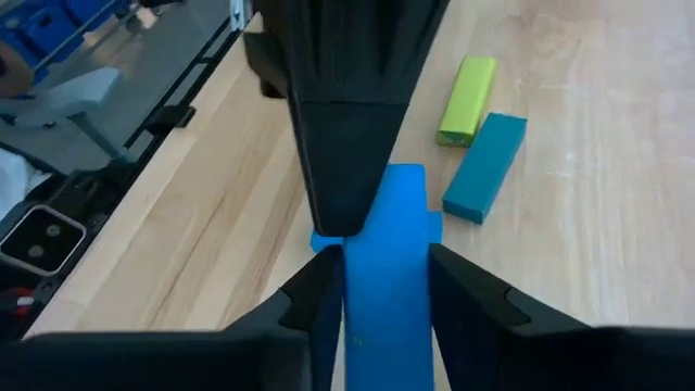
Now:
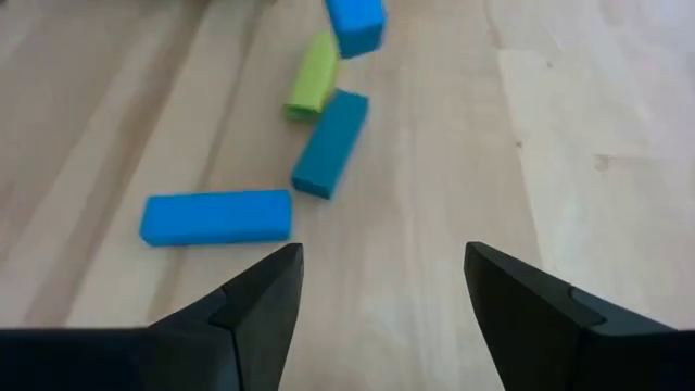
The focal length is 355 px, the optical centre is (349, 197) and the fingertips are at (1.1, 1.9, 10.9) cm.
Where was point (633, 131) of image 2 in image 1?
out of view
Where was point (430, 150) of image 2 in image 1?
[602, 176]
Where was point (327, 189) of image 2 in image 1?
[479, 213]
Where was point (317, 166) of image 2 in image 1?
[469, 189]
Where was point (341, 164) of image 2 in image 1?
[494, 188]
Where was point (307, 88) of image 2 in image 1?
[460, 114]
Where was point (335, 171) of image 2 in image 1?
[487, 195]
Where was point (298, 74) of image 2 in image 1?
[450, 101]
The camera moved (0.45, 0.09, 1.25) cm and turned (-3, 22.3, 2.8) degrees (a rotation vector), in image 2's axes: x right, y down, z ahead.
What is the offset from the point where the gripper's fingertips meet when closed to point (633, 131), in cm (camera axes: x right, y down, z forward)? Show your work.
Same point in image 1: out of view, so can't triangulate
Depth ≈ 22.5 cm
Right of the camera ≈ 18.3 cm
Down from the camera ≈ -4.2 cm
Offset = (right, down, depth) − fingertips = (18.3, -4.2, 22.5) − (1.1, 1.9, 10.9) = (17.2, -6.1, 11.6) cm
Between the fingers? no
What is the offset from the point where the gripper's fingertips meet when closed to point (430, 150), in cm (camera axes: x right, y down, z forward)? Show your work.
Same point in image 1: (602, 176)
Lens distortion: small
With the camera's turn undone = (602, 176) rotated by (3, -22.3, -2.8) degrees = (431, 155)
Parallax in y = 155 − 150 = 5 px, too small to triangulate
Depth ≈ 22.0 cm
Right of the camera = (x − centre x) × depth / focal length = (430 − 349) × 22.0 / 355 = 5.0 cm
Down from the camera = (y − centre y) × depth / focal length = (150 − 197) × 22.0 / 355 = -2.9 cm
Offset = (right, down, depth) − fingertips = (5.0, -2.9, 22.0) − (1.1, 1.9, 10.9) = (3.9, -4.8, 11.1) cm
Between the fingers? no
